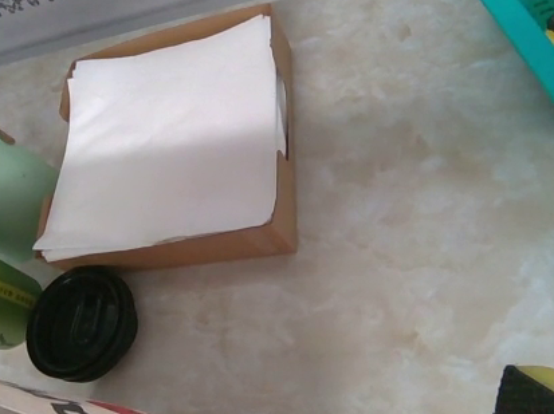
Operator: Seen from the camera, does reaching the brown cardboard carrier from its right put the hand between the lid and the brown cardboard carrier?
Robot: no
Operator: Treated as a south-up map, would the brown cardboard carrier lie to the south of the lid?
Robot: yes
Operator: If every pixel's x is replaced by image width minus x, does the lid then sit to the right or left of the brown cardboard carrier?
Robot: right
